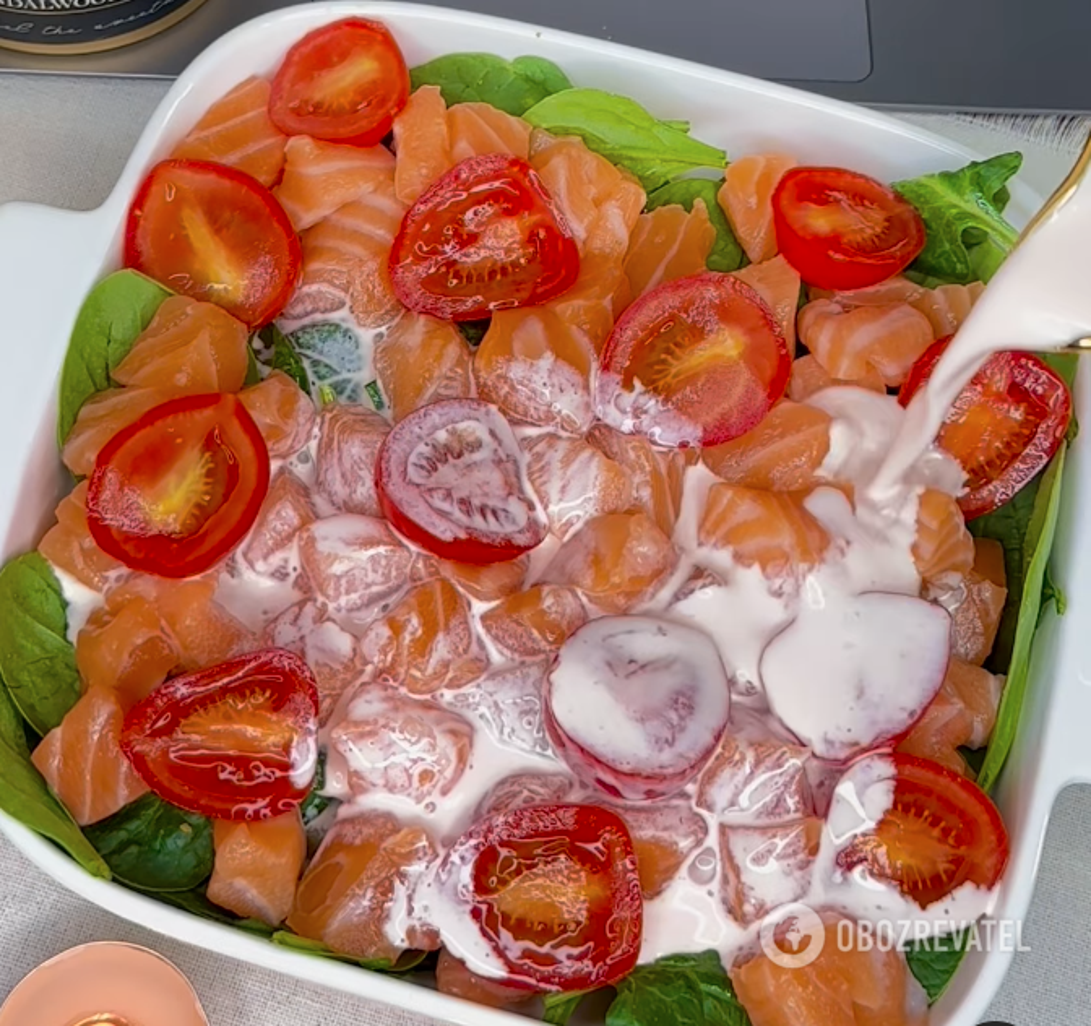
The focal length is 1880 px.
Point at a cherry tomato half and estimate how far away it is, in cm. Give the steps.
Pixel: (554, 895)
Edges: (489, 819), (622, 976)
Size in pixels = √((622 − 489)² + (976 − 819)²) = 206 px
True size ≈ 3.7 cm
Depth = focal length × true size / size in pixels = 1880 × 3.7 / 206 = 33.8 cm
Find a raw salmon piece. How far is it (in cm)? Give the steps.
Pixel: (364, 888)
Edges: (333, 948), (398, 822)
Size in pixels = √((398 − 333)² + (948 − 822)²) = 142 px
True size ≈ 2.6 cm
Depth = focal length × true size / size in pixels = 1880 × 2.6 / 142 = 34.4 cm
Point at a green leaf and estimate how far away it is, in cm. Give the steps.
Pixel: (1026, 614)
Edges: (987, 789), (1062, 442)
Size in pixels = √((1062 − 987)² + (789 − 442)²) = 355 px
True size ≈ 6.8 cm
Depth = focal length × true size / size in pixels = 1880 × 6.8 / 355 = 36.0 cm
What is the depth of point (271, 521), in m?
0.373
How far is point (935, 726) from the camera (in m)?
0.361
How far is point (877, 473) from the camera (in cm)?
37.8
